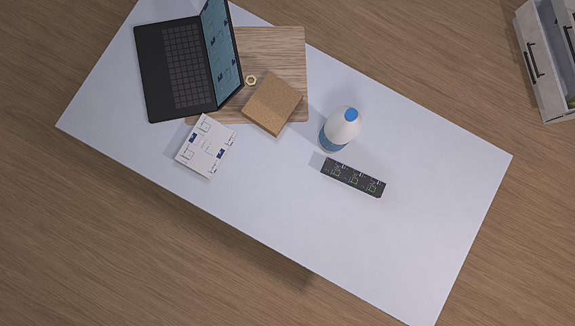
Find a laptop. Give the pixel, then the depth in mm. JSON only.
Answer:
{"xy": [189, 64], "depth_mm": 1191}

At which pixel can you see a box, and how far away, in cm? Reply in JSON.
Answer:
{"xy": [272, 104], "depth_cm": 114.3}

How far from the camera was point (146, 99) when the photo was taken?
3.841 ft

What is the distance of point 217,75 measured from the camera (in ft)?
3.75

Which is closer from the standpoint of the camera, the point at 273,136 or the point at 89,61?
the point at 273,136

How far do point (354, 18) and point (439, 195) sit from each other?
111.3 cm

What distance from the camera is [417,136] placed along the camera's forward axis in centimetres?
120.4

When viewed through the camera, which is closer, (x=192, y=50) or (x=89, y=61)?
(x=192, y=50)

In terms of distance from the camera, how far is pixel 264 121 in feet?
3.73

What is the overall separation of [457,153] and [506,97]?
92.8 cm

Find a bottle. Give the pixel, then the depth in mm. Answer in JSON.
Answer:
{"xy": [339, 129], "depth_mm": 933}

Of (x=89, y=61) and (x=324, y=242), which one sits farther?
(x=89, y=61)

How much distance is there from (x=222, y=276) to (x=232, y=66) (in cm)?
103.6

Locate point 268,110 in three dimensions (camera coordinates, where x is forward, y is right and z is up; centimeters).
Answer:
(114.1, -5.8, 15.9)

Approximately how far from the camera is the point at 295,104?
3.762ft

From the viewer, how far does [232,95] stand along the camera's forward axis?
3.512 feet

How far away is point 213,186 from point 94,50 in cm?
115.7

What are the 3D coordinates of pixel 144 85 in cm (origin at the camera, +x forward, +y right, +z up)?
(117.6, -44.5, 24.0)

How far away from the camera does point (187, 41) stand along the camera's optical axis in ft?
3.94

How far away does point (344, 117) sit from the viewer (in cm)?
89.6
